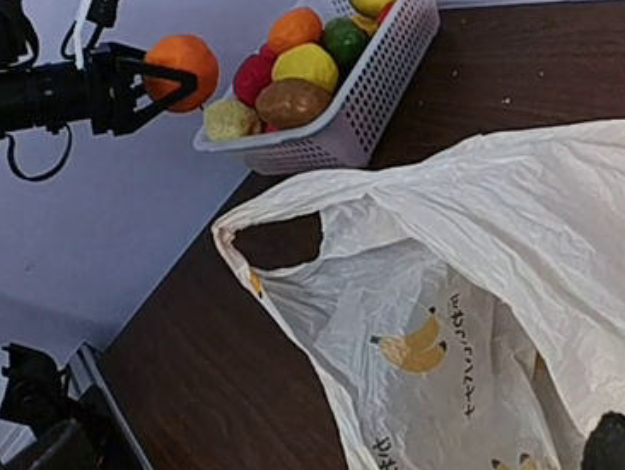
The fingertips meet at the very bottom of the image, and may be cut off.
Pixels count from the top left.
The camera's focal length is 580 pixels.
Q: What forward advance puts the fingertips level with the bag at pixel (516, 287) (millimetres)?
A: 111
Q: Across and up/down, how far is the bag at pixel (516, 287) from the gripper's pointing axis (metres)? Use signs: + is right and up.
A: [+0.069, -0.046]
